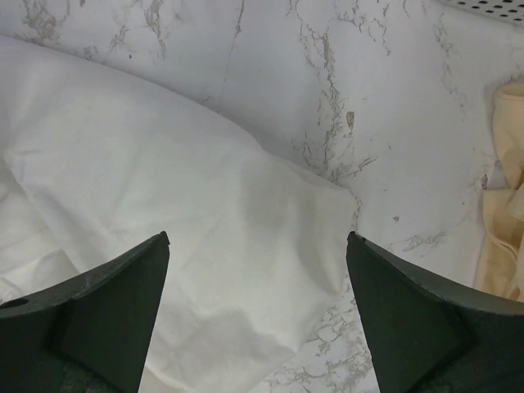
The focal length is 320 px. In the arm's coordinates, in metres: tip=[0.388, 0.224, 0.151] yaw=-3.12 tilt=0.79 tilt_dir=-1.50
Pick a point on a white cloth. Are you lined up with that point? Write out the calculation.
White cloth: pixel (120, 161)
Spot straight below the gripper: (262, 217)
Error right in the image ≈ -0.107 m
Error up in the image ≈ 0.041 m
Image right, in the arm's axes = (cos(yaw), sin(yaw)) = (cos(-3.12), sin(-3.12)) = (-1.000, -0.022)
Image up, in the arm's axes = (-sin(yaw), cos(yaw)) = (0.022, -1.000)
Move = error right · image right + error up · image up = -0.107 · (-1.000, -0.022) + 0.041 · (0.022, -1.000) = (0.108, -0.039) m
New position = tip + move = (0.388, 0.224) + (0.108, -0.039) = (0.496, 0.185) m
Distance to move = √(0.108² + (-0.039)²) = 0.115 m
Lined up (within 0.02 m)? 0.115 ≥ 0.02, so no
